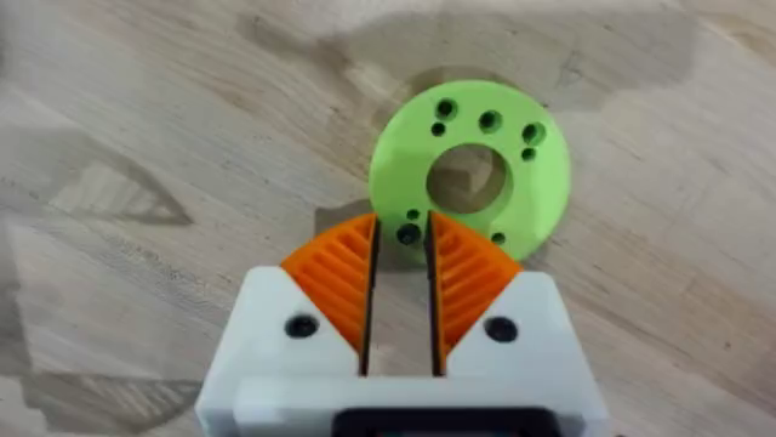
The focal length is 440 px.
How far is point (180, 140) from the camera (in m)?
0.215
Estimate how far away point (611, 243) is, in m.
0.220
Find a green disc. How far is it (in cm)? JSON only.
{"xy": [540, 196], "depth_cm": 19.6}
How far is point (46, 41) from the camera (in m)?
0.203
